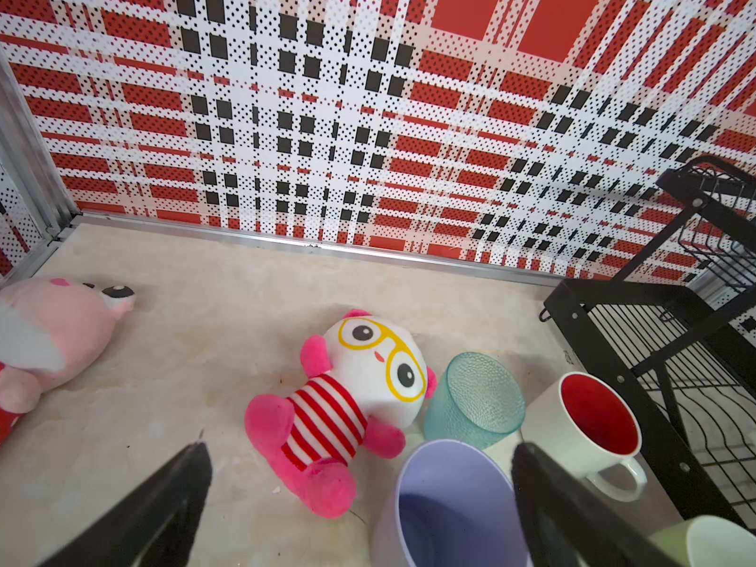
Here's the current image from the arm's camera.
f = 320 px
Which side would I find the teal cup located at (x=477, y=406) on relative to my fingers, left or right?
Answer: Right.
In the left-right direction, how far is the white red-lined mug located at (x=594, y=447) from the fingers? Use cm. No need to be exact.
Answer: Right 22 centimeters.
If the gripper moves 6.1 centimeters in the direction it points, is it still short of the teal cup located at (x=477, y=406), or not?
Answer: Yes.
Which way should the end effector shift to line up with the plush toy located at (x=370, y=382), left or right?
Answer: Right.
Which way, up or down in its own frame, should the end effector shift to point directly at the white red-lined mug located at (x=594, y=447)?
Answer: Down.
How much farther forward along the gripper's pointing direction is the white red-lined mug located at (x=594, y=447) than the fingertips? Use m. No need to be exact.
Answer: About 0.14 meters.
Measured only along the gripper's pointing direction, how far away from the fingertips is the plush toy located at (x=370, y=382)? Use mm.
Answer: About 167 millimeters.
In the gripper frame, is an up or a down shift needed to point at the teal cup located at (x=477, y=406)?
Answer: You'd move down.
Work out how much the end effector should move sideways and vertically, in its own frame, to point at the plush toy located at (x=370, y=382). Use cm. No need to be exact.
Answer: Right 1 centimeter / down 13 centimeters.
